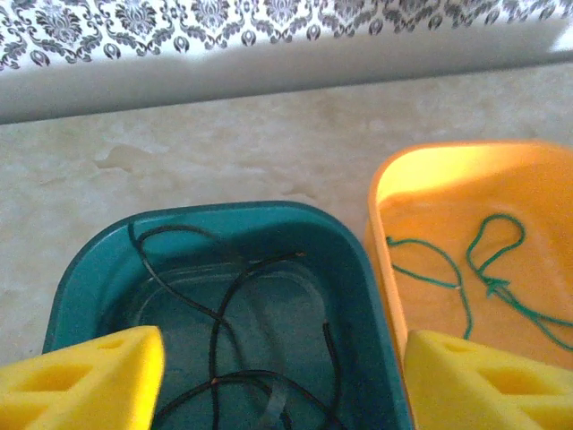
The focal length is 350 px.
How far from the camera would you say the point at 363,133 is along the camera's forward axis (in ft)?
1.044

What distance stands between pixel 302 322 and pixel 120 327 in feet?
0.382

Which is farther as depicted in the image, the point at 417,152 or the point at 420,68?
the point at 420,68

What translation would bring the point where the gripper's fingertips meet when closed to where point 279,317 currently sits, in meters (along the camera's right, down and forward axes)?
(-0.001, 0.032, 0.141)

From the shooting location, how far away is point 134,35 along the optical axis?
0.294 meters

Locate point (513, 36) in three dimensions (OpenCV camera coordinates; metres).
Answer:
(0.242, -0.189, 0.362)

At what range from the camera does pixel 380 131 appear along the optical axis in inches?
12.61

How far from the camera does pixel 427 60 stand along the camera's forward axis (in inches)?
14.54

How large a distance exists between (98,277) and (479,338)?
24.2 centimetres

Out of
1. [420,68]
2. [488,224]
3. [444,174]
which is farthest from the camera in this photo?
[420,68]

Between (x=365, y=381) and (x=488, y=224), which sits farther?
(x=488, y=224)

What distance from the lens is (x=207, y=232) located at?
0.702 feet

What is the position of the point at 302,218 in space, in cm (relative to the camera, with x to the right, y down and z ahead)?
(1.3, 0.0, 20.6)

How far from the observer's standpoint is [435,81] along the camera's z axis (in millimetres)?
354

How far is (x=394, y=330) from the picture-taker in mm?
173

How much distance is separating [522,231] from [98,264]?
0.296 metres

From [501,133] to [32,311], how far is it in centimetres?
40.8

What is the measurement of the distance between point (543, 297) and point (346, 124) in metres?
0.204

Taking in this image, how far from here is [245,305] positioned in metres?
0.238

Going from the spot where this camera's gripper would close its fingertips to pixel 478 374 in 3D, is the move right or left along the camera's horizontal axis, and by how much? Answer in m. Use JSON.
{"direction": "right", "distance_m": 0.038}

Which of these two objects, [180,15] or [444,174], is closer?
[444,174]

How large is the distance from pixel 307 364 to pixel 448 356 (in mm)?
161

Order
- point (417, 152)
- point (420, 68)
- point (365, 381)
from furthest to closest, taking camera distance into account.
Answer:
point (420, 68) > point (417, 152) > point (365, 381)

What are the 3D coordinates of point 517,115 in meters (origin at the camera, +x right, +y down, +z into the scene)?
(0.228, -0.099, 0.334)

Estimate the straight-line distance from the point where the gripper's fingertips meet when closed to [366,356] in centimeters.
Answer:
11.2

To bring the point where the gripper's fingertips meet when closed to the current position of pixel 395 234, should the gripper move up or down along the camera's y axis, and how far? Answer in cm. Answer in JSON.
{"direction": "up", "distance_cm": 2.2}

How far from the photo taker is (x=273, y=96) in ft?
1.114
